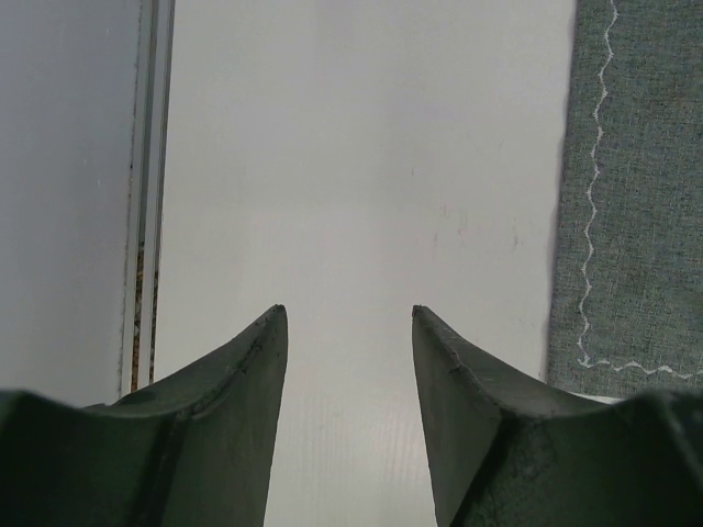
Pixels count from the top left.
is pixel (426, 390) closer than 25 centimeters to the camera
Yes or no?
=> Yes.
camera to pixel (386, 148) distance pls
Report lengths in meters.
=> Estimated at 0.280 meters.
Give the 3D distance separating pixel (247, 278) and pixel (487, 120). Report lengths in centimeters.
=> 19.1 centimeters
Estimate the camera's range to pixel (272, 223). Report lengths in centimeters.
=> I'd say 29.7 centimeters.
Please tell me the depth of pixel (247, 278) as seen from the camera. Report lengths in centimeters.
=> 30.2 centimeters or so.
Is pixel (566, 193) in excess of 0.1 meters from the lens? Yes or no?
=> Yes.
